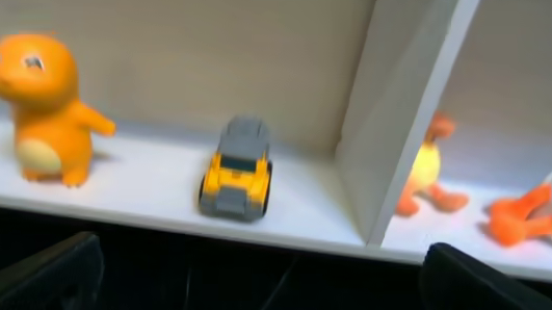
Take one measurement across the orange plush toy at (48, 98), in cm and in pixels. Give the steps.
Real size ≈ 13.9 cm
Endpoints: (24, 35), (82, 183)
Apparent size = √((82 - 24)² + (183 - 35)²) = 159 px
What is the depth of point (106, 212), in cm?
30.3
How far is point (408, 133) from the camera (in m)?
0.254
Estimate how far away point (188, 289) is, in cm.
34.8
